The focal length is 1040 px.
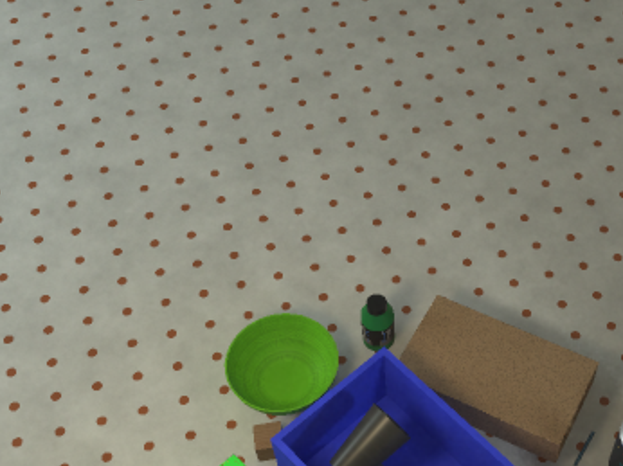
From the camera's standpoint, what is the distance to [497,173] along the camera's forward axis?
5.710 ft

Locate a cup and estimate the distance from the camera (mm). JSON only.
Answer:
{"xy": [368, 445], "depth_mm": 1327}

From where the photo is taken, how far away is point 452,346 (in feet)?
4.856

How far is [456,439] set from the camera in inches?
54.49

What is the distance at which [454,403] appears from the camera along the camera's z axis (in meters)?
1.441

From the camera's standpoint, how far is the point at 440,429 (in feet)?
4.625

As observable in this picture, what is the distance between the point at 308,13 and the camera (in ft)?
6.592

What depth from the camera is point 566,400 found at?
55.56 inches

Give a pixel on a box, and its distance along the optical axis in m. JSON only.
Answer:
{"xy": [501, 376], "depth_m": 1.443}
